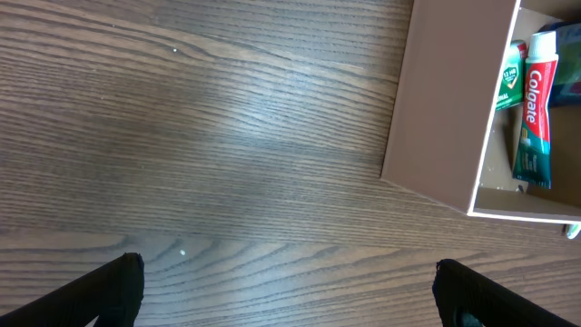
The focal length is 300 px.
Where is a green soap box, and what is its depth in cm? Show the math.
Position in the image: (511, 94)
Edge pixels: (509, 106), (518, 40)
Size in the image = √((518 − 509)² + (106 − 40)²) = 67 px
Actual size ≈ 5.9 cm
Distance from the camera = focal length × actual size / size in the image = 300 × 5.9 / 67 = 26.4 cm
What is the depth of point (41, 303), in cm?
6.2
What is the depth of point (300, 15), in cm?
23.6
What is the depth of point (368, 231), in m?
0.285
